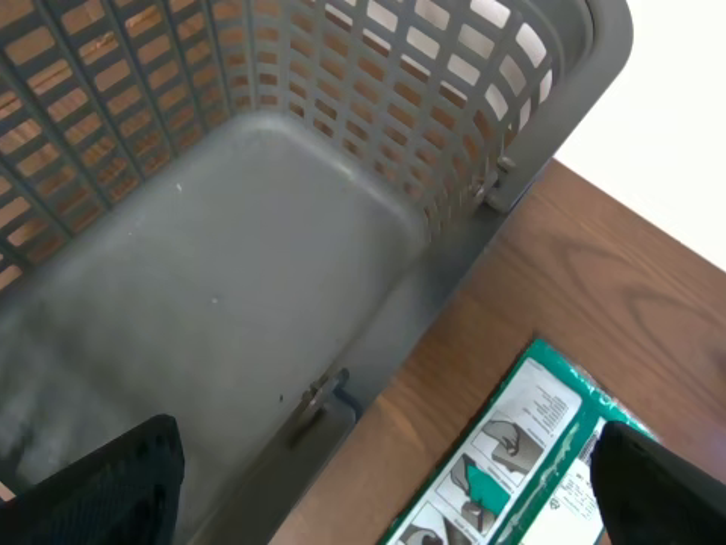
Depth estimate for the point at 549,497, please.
approximately 38.9 centimetres
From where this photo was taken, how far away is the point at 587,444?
approximately 40.8 centimetres
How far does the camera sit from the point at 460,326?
approximately 45.5 centimetres
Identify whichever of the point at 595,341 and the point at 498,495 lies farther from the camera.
the point at 595,341
